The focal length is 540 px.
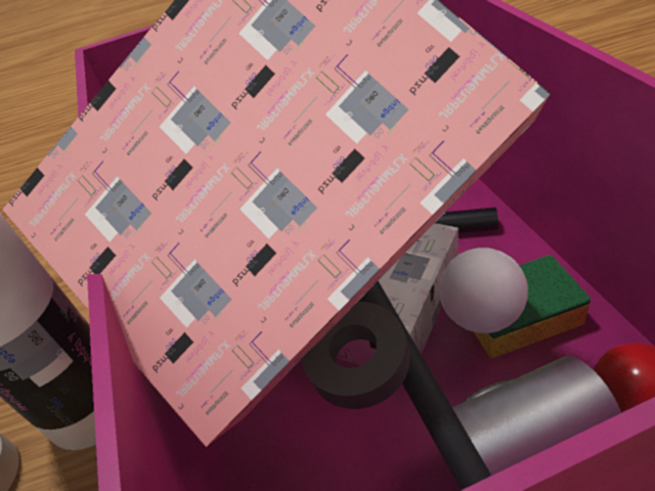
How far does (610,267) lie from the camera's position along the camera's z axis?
1.588 feet

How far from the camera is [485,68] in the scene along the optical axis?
0.918 ft

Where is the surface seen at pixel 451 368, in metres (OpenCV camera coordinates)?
(0.112, 0.111, 0.485)

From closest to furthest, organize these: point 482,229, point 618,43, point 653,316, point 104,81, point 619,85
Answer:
point 619,85 → point 653,316 → point 482,229 → point 104,81 → point 618,43

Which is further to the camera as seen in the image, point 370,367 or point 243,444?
point 243,444

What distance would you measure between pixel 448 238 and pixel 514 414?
195 mm

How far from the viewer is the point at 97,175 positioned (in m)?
0.33

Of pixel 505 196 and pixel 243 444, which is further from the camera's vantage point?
pixel 505 196

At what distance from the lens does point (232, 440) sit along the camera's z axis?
473 millimetres

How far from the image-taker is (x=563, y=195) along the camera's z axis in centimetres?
51.1

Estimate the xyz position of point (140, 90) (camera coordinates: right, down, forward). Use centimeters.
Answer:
(-11.3, -9.4, 32.5)

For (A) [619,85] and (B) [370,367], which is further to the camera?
(A) [619,85]

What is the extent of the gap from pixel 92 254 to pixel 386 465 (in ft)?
0.91

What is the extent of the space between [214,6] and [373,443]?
1.144ft

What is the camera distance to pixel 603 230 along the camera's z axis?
18.67 inches

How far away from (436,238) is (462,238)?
0.284ft

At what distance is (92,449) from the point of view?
493 mm

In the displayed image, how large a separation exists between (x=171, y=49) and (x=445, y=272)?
0.27m

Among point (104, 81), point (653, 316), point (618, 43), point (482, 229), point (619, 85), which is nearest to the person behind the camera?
point (619, 85)

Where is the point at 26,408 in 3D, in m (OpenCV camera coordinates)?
(-0.247, 0.134, 0.442)

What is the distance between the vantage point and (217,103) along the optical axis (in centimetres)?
31.4

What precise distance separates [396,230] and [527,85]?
9.9 centimetres

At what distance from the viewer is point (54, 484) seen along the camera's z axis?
1.559 feet
